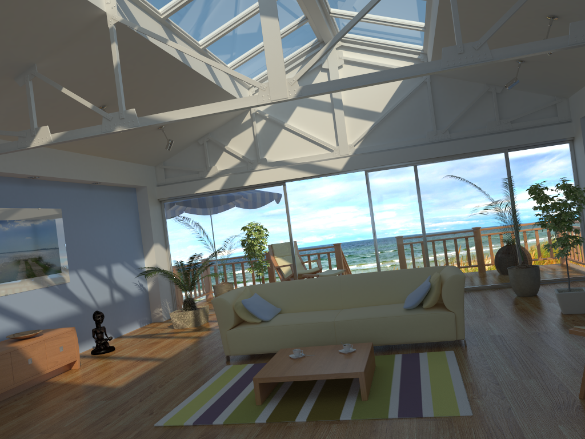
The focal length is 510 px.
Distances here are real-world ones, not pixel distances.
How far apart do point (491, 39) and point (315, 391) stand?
4248 mm

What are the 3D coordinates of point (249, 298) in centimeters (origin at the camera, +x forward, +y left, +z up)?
(519, 44, -80)

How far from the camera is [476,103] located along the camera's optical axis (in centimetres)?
740

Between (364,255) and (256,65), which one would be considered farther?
(364,255)

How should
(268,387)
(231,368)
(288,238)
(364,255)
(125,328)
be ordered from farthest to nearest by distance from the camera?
(364,255), (288,238), (125,328), (231,368), (268,387)

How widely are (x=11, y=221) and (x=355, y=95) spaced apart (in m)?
5.02

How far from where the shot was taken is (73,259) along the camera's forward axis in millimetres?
6530

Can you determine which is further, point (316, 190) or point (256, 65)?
point (316, 190)

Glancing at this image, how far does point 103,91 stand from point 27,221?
5.80 ft

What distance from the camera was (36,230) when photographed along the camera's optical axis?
19.5 ft

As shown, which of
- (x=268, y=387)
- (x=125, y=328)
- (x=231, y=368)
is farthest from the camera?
(x=125, y=328)

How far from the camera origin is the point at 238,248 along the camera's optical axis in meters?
8.30

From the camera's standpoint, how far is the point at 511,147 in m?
7.25

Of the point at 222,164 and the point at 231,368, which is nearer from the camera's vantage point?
the point at 231,368

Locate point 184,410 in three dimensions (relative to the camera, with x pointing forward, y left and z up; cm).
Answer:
(373, 80, -140)

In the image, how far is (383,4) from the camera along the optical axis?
6159 millimetres

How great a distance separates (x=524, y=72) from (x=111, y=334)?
6531mm

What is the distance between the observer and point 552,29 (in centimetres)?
496

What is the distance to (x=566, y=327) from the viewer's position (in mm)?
4732

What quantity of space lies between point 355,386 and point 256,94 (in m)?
5.58

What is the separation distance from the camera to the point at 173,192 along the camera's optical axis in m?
8.42

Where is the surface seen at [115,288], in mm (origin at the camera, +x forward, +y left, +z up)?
(7339, 2570, -997)

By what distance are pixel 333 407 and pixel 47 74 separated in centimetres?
386
